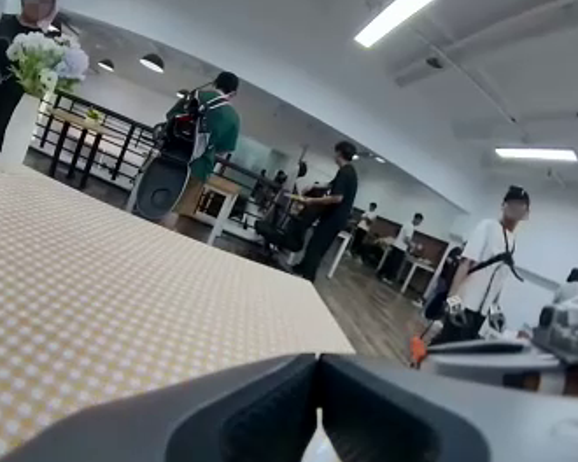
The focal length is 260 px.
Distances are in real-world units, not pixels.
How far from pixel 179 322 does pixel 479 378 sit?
388 mm

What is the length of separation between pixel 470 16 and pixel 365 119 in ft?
6.63

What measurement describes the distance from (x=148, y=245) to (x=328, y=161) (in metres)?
5.04

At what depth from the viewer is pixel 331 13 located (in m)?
2.94

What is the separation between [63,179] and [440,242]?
590.7 centimetres

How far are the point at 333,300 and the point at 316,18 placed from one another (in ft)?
12.78

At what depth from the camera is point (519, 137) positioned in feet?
10.07

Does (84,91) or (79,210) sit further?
(84,91)

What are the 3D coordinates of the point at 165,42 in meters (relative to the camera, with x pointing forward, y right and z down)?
(2.942, -1.704, -2.506)

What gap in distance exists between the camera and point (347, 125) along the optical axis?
369.7cm

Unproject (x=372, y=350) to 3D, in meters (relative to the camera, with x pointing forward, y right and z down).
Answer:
(2.146, 0.716, 1.063)

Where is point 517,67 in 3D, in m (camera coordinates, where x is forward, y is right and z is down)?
(2.113, 2.629, -1.906)

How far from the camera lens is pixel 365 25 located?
2.10 metres

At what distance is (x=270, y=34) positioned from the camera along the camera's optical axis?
3.15m

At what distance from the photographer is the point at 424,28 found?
2467 mm

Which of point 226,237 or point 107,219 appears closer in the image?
point 107,219

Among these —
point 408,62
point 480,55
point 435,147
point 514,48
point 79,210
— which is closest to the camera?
point 79,210

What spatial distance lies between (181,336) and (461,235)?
544.0 cm

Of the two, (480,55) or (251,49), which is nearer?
(480,55)

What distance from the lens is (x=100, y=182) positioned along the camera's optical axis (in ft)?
10.44

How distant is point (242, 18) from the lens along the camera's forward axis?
118.93 inches

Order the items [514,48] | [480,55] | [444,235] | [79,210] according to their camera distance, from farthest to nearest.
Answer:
[444,235] > [480,55] > [514,48] > [79,210]

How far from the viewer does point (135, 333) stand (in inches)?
12.54
